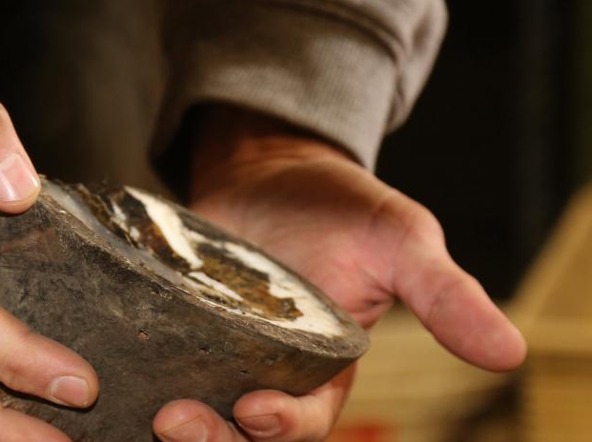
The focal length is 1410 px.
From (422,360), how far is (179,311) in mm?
1335

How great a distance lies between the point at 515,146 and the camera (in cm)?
170

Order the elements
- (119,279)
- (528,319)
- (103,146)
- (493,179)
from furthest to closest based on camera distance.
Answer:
(493,179)
(528,319)
(103,146)
(119,279)

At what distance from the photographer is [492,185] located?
152cm

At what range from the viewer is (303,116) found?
61 cm

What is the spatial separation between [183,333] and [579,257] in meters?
1.08

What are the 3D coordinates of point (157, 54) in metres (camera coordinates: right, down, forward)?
(-0.05, -0.06, 0.53)

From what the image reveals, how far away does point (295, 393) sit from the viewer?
0.48m

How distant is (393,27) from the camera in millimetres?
586

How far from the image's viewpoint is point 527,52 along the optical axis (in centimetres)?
158

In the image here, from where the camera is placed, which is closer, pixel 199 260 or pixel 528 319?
pixel 199 260

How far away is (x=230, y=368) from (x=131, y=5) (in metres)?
0.15

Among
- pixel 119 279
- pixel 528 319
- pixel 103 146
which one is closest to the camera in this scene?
pixel 119 279

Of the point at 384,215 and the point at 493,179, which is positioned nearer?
the point at 384,215

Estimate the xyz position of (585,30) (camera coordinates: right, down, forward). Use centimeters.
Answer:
(36, -24, 180)

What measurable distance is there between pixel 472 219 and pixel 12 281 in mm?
1050

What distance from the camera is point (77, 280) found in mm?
430

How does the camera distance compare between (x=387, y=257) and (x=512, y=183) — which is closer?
(x=387, y=257)

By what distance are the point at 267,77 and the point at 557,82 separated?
126cm

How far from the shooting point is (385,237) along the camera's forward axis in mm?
597

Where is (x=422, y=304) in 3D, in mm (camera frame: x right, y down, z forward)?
(53, 35, 604)

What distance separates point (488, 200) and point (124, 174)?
101 centimetres

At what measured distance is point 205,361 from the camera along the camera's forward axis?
44 centimetres
